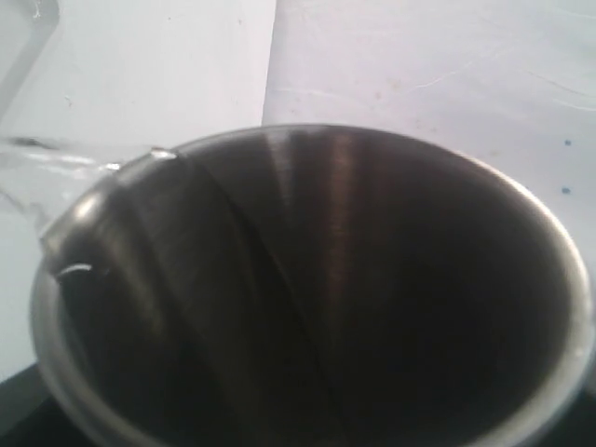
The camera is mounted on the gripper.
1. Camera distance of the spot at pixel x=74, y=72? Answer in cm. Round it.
39 cm
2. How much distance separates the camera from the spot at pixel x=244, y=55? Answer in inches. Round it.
28 in
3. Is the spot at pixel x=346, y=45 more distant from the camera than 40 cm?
Yes
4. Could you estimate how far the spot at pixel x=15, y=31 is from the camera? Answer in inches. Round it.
13 in
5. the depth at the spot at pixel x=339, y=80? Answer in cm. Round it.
75 cm
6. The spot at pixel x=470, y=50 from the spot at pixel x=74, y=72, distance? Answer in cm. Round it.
52 cm
